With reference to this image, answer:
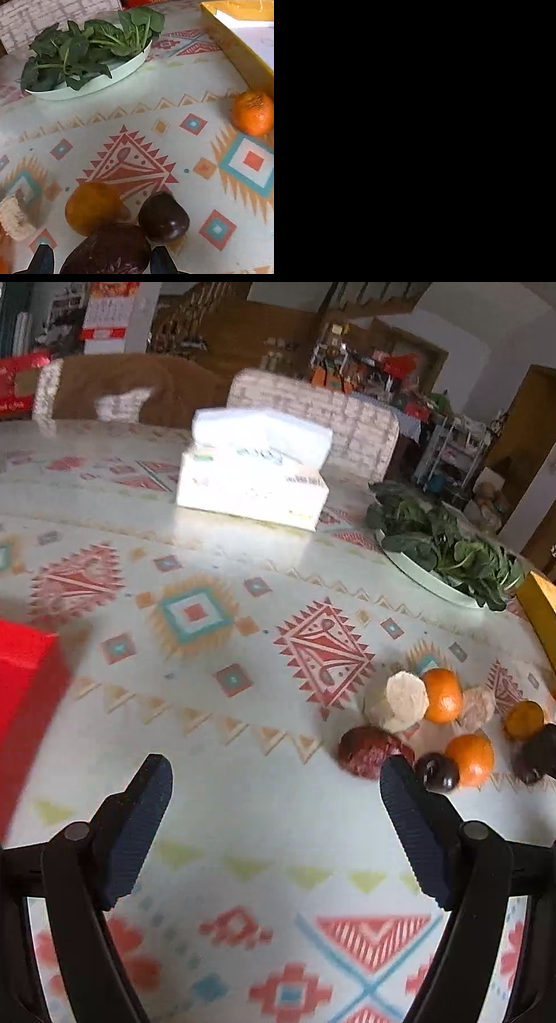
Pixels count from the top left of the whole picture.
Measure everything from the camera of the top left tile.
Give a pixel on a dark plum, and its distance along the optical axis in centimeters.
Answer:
(164, 217), 11.7 centimeters

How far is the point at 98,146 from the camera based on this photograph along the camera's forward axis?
0.196 metres

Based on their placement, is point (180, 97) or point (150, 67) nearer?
point (180, 97)

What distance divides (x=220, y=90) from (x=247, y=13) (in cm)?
17.9

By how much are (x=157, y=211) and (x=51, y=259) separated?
58 mm

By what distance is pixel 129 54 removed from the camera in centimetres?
23.6

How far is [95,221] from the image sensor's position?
4.77 inches

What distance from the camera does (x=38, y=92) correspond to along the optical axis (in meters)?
0.249

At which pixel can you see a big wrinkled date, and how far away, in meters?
[104,267], 0.096 meters

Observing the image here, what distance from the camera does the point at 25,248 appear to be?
0.465 ft

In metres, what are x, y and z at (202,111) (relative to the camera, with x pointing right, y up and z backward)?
(0.054, 0.022, -0.197)

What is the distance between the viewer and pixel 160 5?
453 millimetres

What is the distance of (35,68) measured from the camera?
10.10 inches

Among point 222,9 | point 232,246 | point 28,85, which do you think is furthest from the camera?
point 222,9

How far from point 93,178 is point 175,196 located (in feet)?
0.204

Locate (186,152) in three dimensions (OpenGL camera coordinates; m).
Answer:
(0.035, -0.011, -0.171)

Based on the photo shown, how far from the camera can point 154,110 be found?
0.212 m

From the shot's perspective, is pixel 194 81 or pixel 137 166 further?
pixel 194 81

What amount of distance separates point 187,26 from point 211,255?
32.8 centimetres
